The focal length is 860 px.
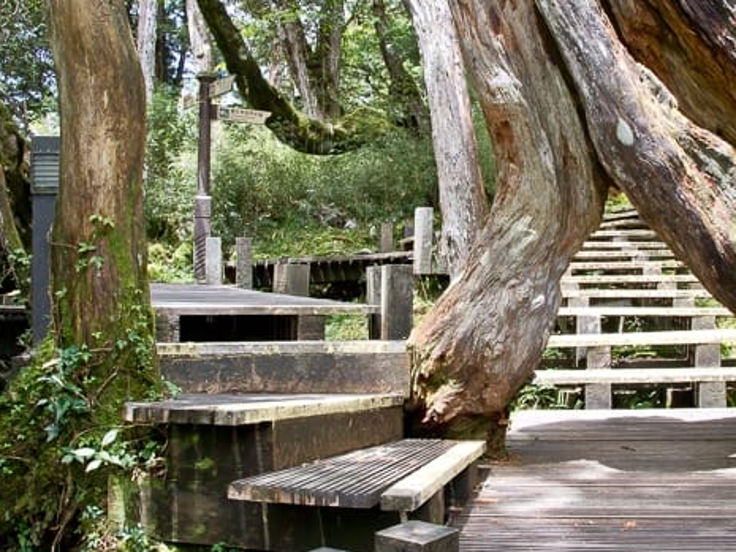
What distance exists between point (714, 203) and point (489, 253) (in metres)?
1.21

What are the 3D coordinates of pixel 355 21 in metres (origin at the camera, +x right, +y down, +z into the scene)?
(-0.23, -4.97, 16.82)

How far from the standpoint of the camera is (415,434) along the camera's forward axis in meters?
4.60

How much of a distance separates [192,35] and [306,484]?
21.6 metres

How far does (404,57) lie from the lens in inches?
735

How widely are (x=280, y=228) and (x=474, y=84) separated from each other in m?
13.0

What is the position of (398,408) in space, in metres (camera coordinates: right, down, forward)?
(0.16, 0.67, 4.41)

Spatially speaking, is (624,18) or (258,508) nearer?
(258,508)

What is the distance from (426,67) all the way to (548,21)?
467 centimetres

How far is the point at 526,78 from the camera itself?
455cm

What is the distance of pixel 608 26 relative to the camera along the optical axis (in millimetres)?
4415

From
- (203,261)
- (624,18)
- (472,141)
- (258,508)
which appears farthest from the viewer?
(203,261)

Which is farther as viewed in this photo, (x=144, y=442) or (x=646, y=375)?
(x=646, y=375)

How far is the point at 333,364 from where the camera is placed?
14.1 feet

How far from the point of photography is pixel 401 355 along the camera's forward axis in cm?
441

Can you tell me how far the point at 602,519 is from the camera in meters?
3.39

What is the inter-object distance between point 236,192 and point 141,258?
13.9 meters

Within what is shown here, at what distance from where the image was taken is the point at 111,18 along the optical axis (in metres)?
3.86

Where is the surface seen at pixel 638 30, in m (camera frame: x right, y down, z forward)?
(1.70, -1.55, 5.22)

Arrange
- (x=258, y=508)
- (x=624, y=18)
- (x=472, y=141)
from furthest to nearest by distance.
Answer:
(x=472, y=141)
(x=624, y=18)
(x=258, y=508)

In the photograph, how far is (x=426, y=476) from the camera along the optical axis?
3.03 metres

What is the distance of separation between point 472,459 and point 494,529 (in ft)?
1.37
